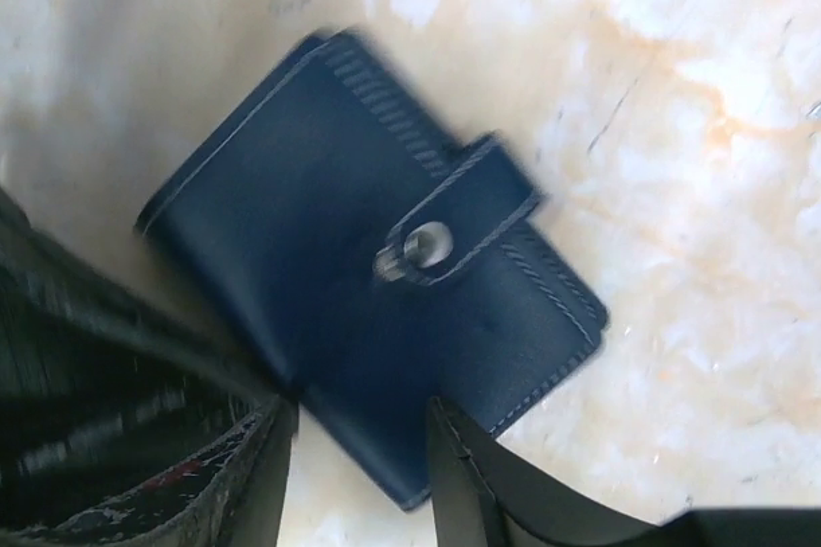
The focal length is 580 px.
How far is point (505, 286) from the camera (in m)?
0.145
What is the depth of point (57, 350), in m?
0.117
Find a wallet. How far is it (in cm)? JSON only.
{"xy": [339, 221], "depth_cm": 14.1}
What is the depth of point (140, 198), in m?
0.161
